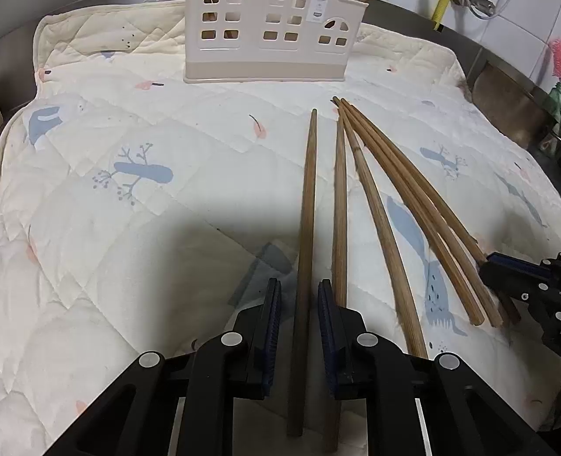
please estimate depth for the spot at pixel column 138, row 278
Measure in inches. ~4.7 in.
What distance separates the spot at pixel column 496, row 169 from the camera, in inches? ~9.2 in.
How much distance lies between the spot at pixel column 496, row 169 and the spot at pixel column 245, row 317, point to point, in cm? ~31.4 cm.
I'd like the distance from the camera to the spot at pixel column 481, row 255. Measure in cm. ~15.1 cm.
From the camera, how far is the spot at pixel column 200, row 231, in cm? ~14.1 cm.
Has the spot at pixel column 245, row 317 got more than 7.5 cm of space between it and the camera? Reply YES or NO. YES.
